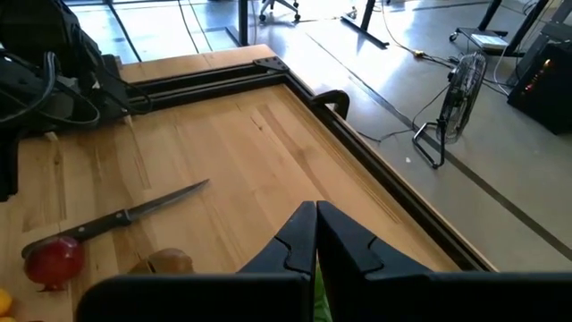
From where the picture was taken, the black-handled knife seen at (125, 215) is about 0.35 m away.
From where the picture was taken, pixel (364, 88) is about 2.26 m away.
From where the picture was taken, pixel (294, 125) is about 0.52 m away.
From where the picture was taken, pixel (539, 19) is about 2.73 m away.
From where the picture was taken, pixel (26, 253) is about 0.30 m away.
From where the picture was taken, pixel (319, 83) is about 2.23 m away.
